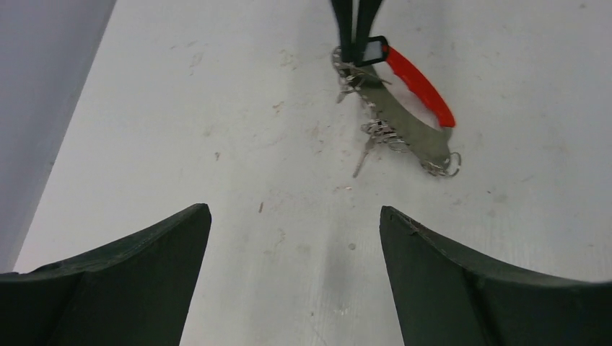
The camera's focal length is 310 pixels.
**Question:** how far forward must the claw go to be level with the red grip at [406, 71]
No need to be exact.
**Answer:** About 0.19 meters along the axis.

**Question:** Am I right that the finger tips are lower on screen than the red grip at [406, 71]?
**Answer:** Yes.

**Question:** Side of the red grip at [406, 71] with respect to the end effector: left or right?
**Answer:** The answer is right.

